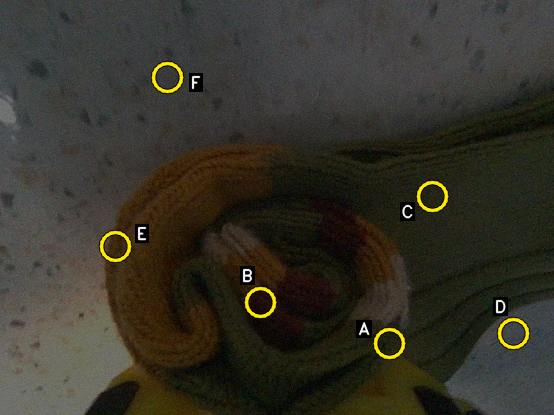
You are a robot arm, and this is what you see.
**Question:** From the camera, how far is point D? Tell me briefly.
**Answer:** 17.5 centimeters, roughly.

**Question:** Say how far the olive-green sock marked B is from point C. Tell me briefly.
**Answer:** Close to 4.8 centimeters.

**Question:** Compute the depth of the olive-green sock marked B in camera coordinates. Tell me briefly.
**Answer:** 6.9 centimeters.

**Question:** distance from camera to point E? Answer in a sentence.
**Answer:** It's about 7.0 centimeters away.

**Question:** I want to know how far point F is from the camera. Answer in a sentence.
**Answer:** The camera is 6.3 centimeters from point F.

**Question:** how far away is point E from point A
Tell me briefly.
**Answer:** Estimated: 5.4 centimeters.

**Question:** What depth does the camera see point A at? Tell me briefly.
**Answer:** About 6.8 centimeters.

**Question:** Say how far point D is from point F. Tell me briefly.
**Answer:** About 18.9 centimeters apart.

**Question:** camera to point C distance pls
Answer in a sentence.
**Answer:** It's 8.8 centimeters away.

